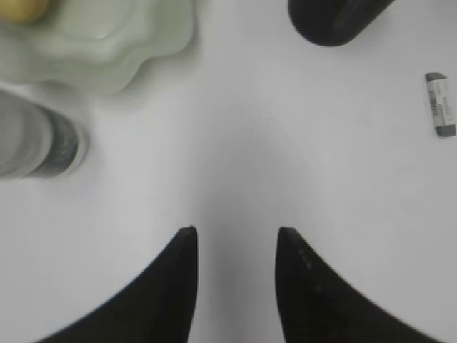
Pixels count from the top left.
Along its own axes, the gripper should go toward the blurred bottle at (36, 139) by 119mm left and 7mm up.
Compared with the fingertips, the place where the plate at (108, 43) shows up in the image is higher.
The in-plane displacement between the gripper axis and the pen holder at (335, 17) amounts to 85mm right and 77mm up.
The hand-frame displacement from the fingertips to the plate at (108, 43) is 109mm left, 56mm up and 224mm forward.
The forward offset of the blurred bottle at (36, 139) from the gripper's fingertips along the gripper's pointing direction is 102mm.
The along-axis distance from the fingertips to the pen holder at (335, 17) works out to 213mm.
